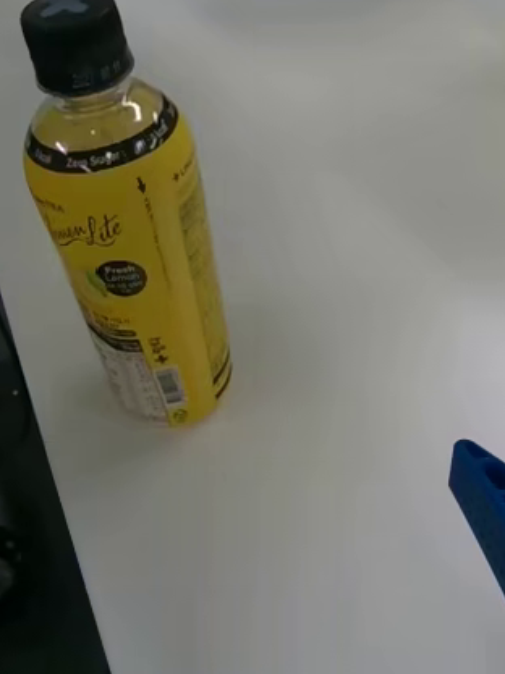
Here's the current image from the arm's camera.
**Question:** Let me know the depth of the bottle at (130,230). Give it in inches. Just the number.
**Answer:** 8.6

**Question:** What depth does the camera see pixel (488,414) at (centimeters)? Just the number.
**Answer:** 32.0

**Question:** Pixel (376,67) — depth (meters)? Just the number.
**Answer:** 0.526

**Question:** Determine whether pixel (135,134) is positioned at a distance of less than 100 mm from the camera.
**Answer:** Nope.

